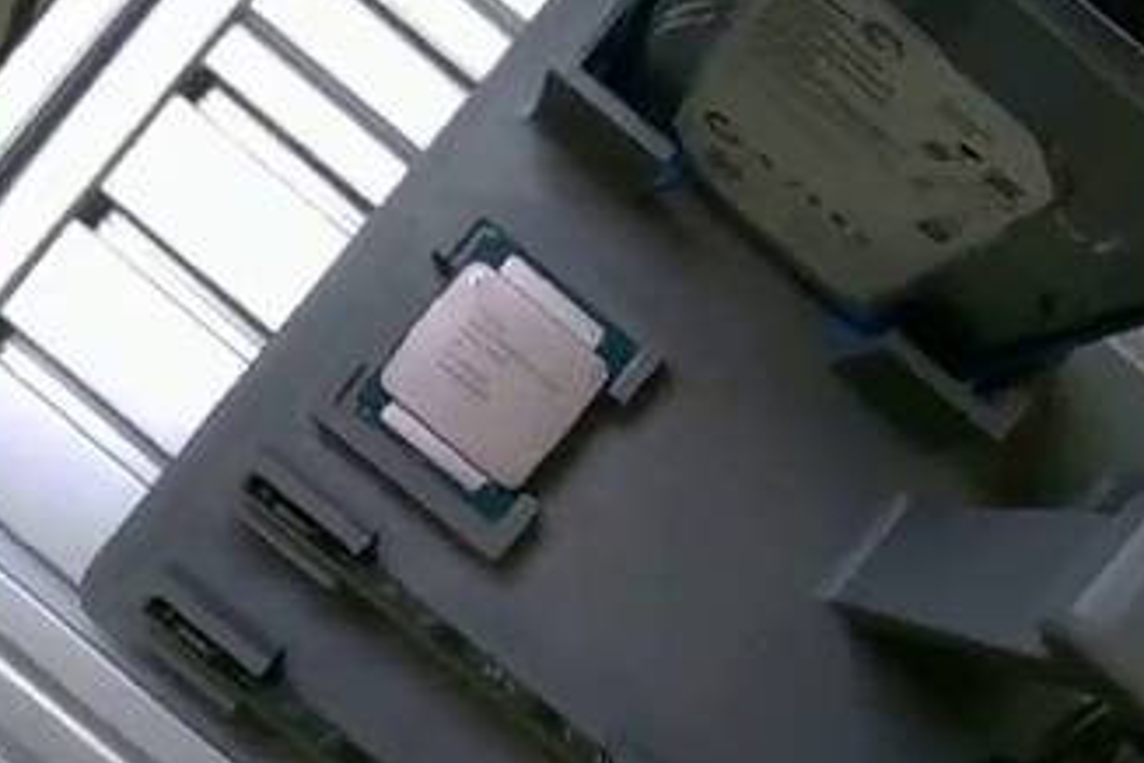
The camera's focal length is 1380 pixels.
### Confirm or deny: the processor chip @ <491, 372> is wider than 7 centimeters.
no

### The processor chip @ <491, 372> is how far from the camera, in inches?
12.5 inches.

